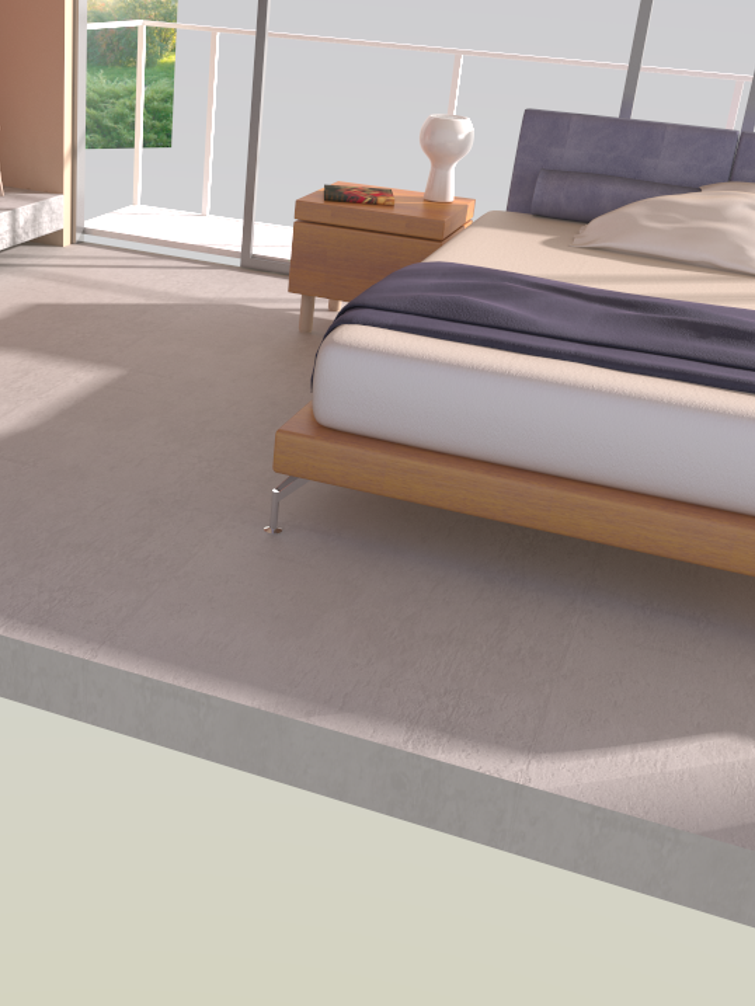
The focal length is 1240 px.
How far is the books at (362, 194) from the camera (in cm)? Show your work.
Edge pixels: (322, 191), (394, 197)
True span: about 30.2 cm
Span in the image = sqrt((394 - 322)^2 + (197 - 191)^2) = 72 px
Distance = focal length * true span / span in the image = 1240 * 30.2 / 72 = 520.1 cm
